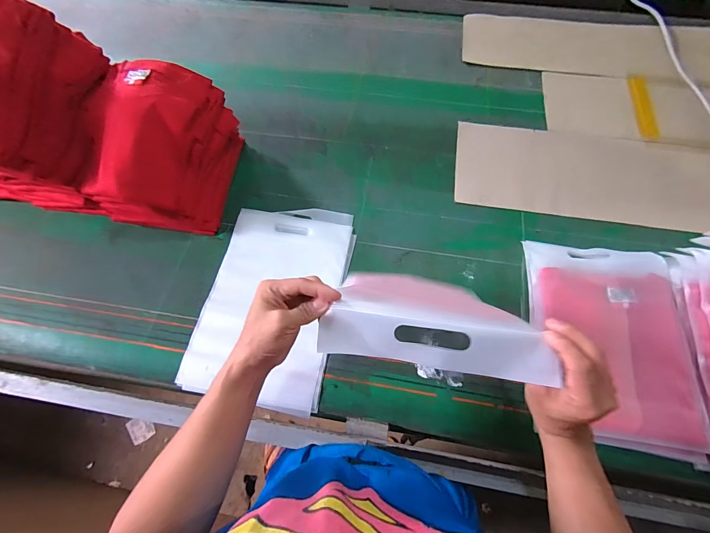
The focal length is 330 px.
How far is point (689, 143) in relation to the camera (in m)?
0.801

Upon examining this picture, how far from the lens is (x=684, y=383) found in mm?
530

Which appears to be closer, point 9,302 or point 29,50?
point 29,50

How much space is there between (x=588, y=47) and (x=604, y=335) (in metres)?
0.837

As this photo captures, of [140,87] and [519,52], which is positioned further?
[519,52]

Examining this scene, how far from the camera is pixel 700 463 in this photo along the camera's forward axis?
50.2cm

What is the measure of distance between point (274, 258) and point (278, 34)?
29.49 inches

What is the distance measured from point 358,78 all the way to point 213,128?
18.31 inches

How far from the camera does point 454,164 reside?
789 mm

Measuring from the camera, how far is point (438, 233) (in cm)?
70.8

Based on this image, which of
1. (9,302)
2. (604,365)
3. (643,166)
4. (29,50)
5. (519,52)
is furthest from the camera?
(519,52)

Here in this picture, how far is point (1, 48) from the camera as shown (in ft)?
1.670

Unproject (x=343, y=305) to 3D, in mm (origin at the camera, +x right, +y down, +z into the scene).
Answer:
(-13, 43, 365)

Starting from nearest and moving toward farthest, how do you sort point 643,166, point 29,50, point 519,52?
1. point 29,50
2. point 643,166
3. point 519,52

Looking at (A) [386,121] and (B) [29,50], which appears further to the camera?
(A) [386,121]

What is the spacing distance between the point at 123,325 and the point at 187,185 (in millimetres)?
291

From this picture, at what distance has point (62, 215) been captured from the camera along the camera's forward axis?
69.2 centimetres

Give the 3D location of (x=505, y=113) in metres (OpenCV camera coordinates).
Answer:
(0.394, -0.398, 0.864)

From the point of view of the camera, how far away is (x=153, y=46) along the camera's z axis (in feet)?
3.126

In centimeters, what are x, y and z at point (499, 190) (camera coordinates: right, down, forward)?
(32.7, -17.1, 75.1)

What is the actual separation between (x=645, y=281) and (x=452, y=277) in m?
0.322

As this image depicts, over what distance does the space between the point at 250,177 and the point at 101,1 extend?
825 millimetres

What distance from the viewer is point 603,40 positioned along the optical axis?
91.9cm
